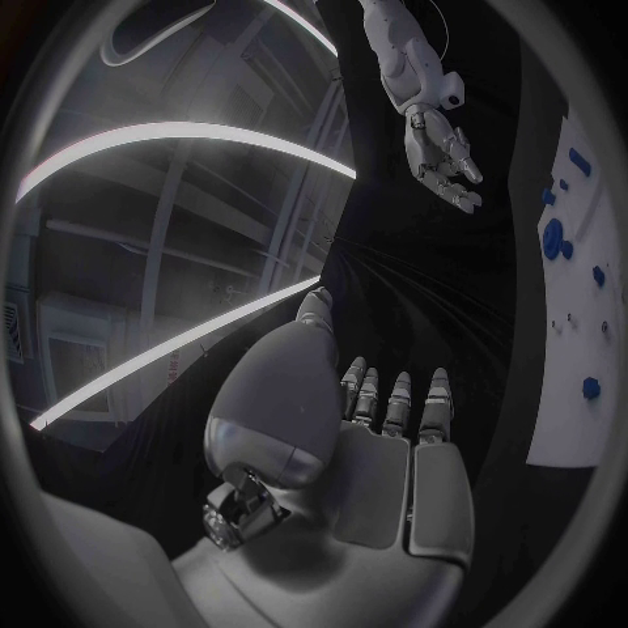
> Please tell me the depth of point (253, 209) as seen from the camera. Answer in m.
2.045 meters
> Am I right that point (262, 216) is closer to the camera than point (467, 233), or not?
No
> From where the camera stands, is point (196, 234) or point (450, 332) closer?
Point (450, 332)
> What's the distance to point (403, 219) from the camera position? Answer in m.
1.061 meters
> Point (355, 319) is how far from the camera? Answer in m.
0.970 meters
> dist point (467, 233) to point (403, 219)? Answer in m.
0.428 meters
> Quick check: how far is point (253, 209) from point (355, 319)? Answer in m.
1.838 meters
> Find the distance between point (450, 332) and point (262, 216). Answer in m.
2.271 meters
